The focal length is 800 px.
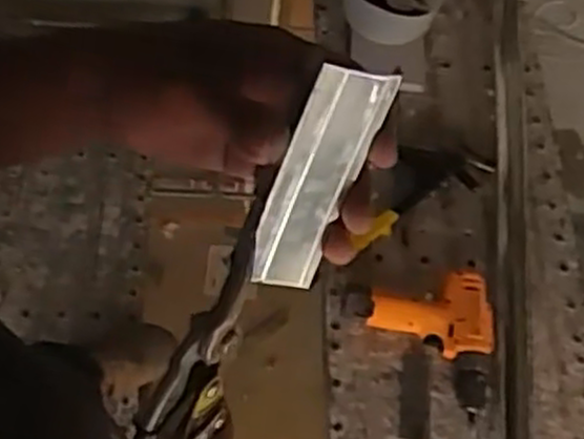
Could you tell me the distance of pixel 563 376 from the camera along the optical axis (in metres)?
1.160

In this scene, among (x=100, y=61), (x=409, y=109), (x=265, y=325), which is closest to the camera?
(x=100, y=61)

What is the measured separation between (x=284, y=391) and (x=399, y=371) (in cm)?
180.9

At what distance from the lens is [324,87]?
31.7cm

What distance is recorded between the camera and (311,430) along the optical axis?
281.8cm

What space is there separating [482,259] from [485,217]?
68 millimetres

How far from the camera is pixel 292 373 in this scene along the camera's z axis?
2.903m

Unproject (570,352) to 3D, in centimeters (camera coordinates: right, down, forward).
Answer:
(38.6, 18.3, 117.0)

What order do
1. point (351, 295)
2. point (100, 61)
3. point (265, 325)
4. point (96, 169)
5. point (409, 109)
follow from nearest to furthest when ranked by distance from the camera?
1. point (100, 61)
2. point (351, 295)
3. point (409, 109)
4. point (96, 169)
5. point (265, 325)

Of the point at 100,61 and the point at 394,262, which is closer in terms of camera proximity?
the point at 100,61

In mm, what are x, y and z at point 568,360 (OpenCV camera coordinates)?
(382, 194, 1166)

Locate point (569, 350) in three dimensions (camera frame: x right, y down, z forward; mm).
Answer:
(384, 180, 1169)

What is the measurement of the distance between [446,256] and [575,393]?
249 mm

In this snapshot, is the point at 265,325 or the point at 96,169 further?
the point at 265,325

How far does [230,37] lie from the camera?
1.192 feet

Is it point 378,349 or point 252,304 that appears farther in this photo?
point 252,304

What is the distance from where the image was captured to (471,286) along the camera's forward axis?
3.717 feet

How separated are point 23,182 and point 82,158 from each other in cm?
13.3

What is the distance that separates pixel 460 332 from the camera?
1.124 m

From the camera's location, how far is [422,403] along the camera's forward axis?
1.117 m

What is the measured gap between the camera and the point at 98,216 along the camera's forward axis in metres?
1.661

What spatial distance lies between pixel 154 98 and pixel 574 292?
997mm

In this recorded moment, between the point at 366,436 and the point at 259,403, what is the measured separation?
6.107 feet
